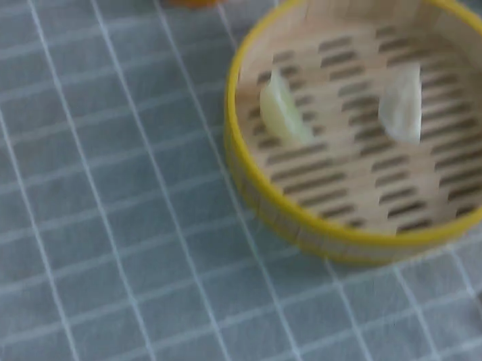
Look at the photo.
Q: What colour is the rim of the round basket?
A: The rim of the round basket is yellow.
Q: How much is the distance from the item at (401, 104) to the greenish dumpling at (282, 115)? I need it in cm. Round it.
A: Approximately 9 centimetres
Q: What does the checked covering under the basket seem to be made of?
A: It seems to be made of fabric.
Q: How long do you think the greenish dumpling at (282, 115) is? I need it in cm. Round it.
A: Approximately 5 centimetres
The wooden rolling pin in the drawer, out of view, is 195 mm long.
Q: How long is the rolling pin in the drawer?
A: The rolling pin in the drawer is 195 mm long.
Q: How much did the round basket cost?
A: I can't tell from the photo how much the round basket cost.
